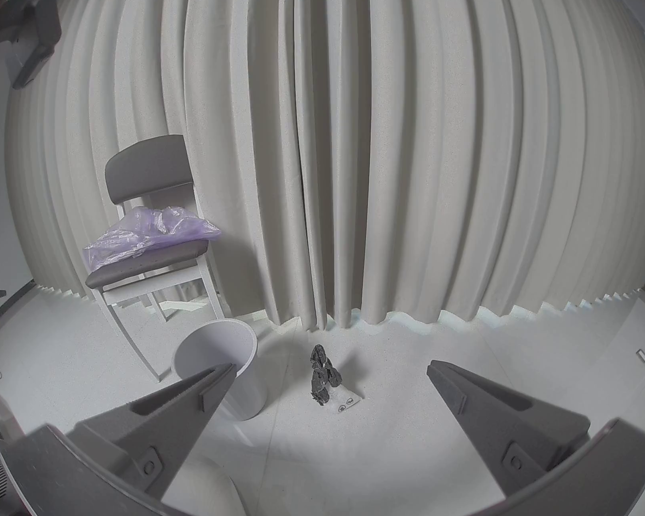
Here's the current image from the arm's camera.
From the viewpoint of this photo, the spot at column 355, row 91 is 0.471 m away.
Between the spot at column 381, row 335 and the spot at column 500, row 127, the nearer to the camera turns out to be the spot at column 500, row 127.
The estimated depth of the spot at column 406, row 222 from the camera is 0.619 m.
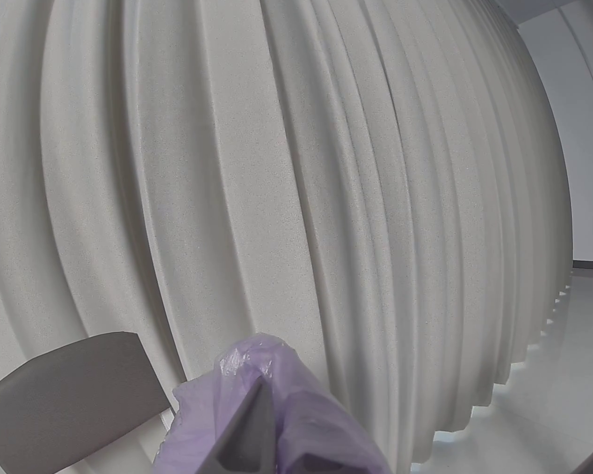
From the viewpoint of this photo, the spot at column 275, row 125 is 0.392 m away.
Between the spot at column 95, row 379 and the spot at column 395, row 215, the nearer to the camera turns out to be the spot at column 95, row 379.
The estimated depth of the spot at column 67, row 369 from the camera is 0.281 m.
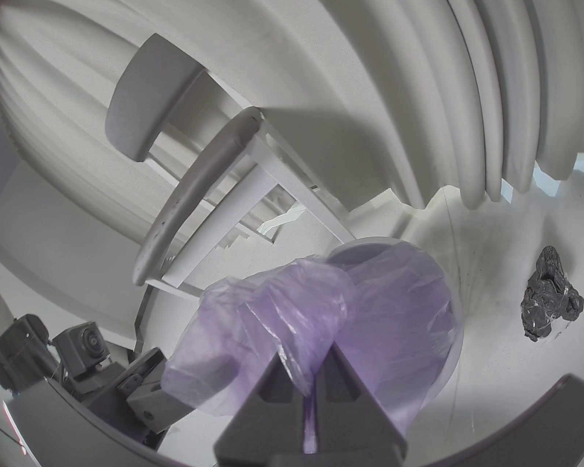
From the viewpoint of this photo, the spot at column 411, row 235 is 0.431 m away.
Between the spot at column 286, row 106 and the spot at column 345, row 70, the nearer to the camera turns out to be the spot at column 345, row 70.
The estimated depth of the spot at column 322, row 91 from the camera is 0.324 m.
